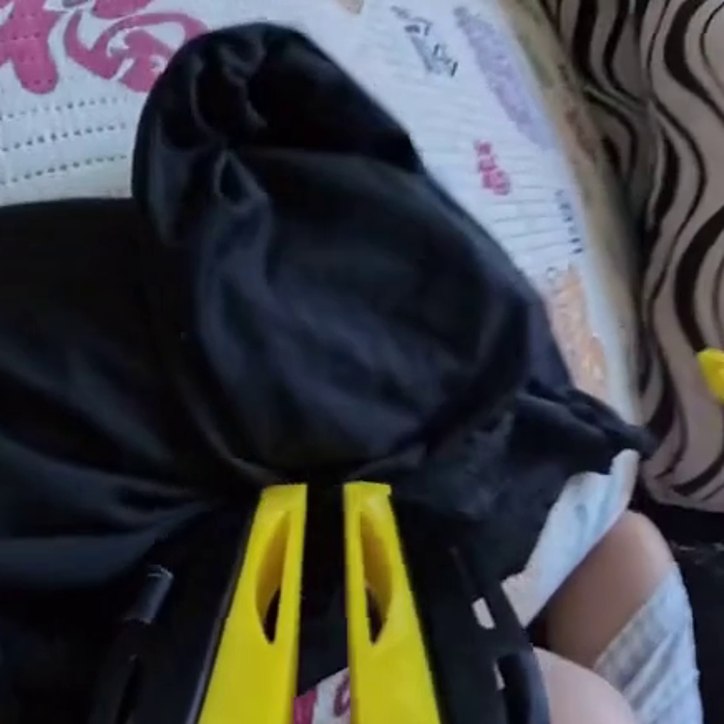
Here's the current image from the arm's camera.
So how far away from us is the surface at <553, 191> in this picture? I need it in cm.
Roughly 43.4 cm
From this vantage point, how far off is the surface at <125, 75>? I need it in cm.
Roughly 15.0 cm
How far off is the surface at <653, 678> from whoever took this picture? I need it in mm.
Roughly 315 mm
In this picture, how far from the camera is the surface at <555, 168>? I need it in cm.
Roughly 45.7 cm
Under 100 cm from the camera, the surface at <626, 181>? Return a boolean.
True
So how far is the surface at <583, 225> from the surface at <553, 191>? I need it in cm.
Roughly 7.9 cm
